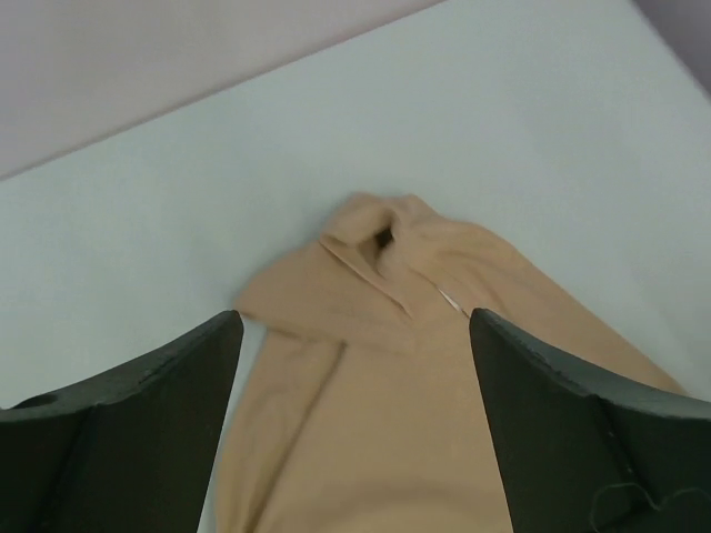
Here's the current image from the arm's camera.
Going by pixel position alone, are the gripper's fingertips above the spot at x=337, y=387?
Yes.
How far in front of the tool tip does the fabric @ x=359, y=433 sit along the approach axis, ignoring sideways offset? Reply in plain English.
Measured along the approach axis, the fingertips are short of the fabric @ x=359, y=433 by 0.05 metres.
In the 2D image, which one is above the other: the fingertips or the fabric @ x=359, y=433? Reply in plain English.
In the 2D image, the fingertips are above the fabric @ x=359, y=433.
